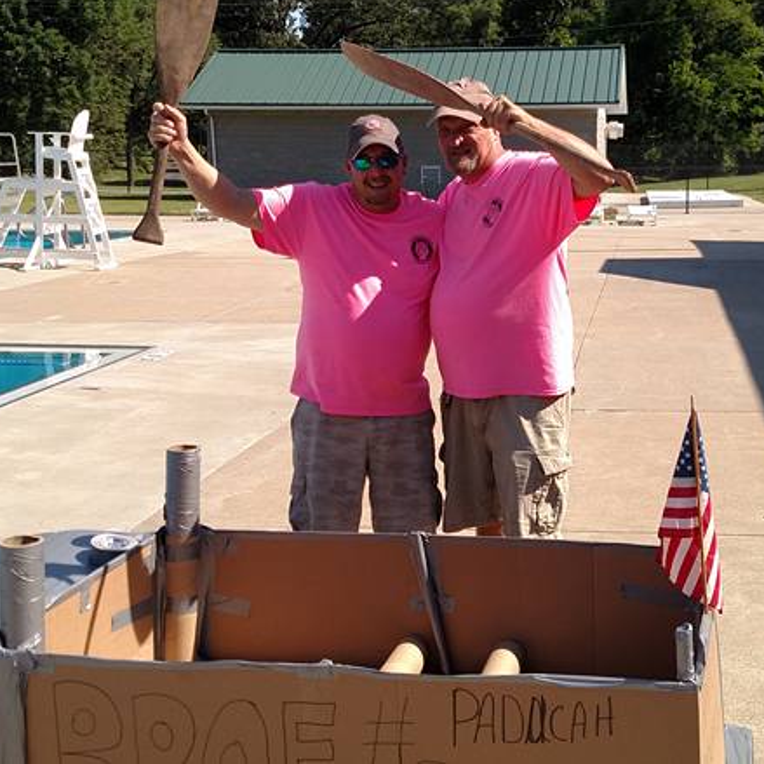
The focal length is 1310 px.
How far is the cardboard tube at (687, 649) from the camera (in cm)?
222.9
